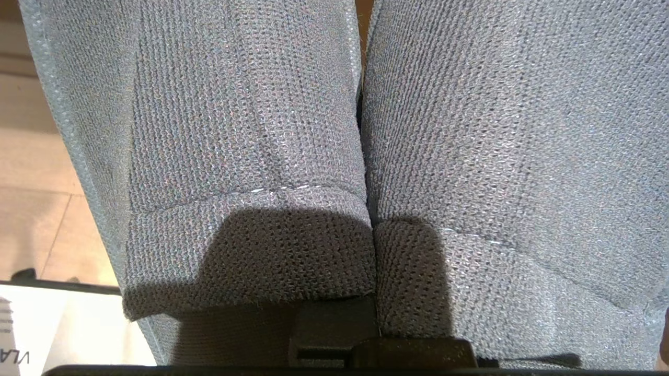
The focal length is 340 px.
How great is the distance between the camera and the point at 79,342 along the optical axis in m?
0.361

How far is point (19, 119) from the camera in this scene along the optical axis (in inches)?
27.54

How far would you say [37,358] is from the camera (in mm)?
354

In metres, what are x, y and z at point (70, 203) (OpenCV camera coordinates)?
(-0.519, 0.030, 0.650)

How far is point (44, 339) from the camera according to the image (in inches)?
14.11

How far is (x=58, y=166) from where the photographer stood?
0.673 metres

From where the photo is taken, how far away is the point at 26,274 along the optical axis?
60.3 centimetres

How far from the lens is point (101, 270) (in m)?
0.613

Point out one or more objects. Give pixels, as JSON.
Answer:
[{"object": "slippers", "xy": [251, 130]}]

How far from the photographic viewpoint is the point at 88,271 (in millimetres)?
611
